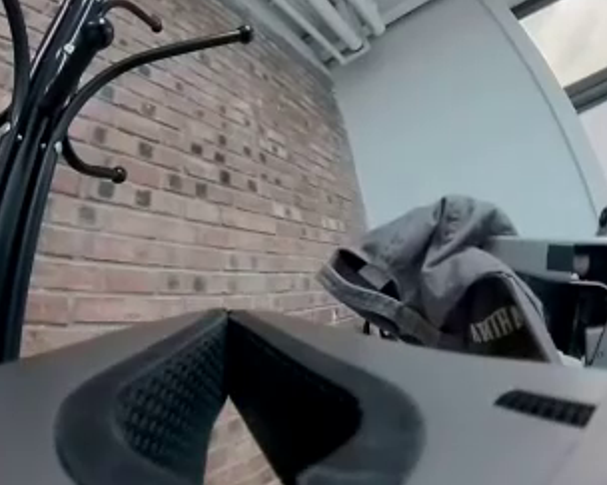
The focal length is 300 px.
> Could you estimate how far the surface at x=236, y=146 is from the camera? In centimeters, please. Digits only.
88.8
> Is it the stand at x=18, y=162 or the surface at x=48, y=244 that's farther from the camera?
surface at x=48, y=244
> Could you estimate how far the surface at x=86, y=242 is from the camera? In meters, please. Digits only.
0.464
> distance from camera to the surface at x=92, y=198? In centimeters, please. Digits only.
48.0
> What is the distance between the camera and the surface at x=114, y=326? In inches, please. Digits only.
19.4
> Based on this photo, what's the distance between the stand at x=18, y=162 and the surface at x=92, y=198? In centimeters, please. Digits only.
36.7
